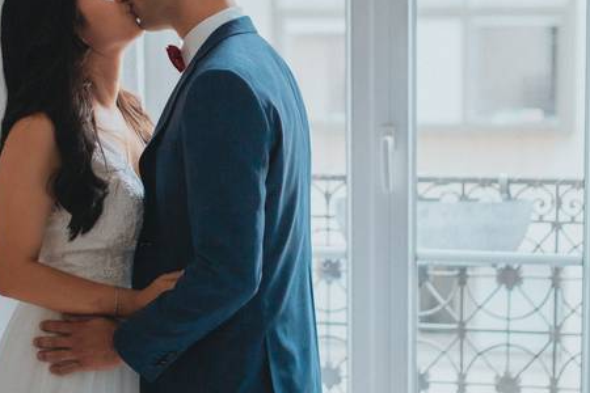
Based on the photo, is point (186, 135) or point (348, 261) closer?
point (186, 135)

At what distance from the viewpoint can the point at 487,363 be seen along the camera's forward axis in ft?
8.77

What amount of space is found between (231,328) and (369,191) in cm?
101

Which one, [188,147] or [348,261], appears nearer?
[188,147]

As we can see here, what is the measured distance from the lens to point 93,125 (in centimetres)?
173

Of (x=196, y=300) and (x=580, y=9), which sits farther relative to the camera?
(x=580, y=9)

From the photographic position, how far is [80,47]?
1.76 m

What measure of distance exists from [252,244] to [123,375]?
0.43 meters

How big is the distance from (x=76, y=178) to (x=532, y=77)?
1.39 m

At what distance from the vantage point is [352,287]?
265cm

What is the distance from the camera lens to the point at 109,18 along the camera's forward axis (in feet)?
5.79

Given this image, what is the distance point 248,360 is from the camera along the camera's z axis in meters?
1.68

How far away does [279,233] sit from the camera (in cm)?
169

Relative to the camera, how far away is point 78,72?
1731mm

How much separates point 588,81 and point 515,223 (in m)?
0.43

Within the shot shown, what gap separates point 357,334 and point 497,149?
65cm

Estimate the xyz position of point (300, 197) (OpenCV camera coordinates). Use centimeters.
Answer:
(1, 0, 177)

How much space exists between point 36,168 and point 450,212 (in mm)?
1304

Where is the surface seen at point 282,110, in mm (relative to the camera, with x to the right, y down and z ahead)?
(-21, -148, 1617)

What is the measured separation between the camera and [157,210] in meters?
1.70

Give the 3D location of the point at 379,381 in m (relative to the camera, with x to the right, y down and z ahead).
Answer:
(0.24, 0.52, 2.66)
